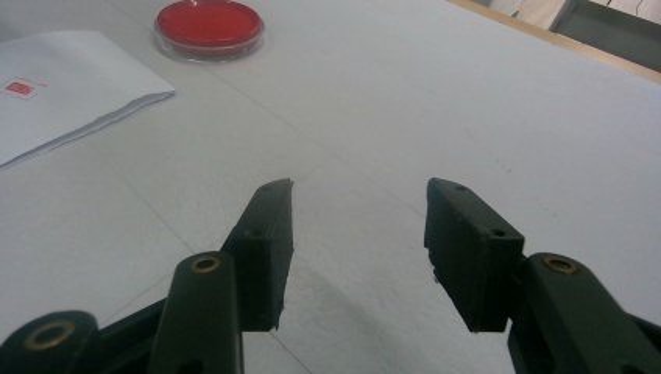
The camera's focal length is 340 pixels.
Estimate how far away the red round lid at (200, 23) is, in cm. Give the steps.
Physical size ≈ 7.5 cm
Endpoints: (156, 23), (261, 23)
Size in the image = 261 − 156 = 105 px
Depth = focal length × physical size ÷ size in the image = 340 × 7.5 ÷ 105 = 24.3 cm
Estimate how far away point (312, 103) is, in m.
0.225
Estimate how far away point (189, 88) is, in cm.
22.0
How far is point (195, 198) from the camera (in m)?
0.163
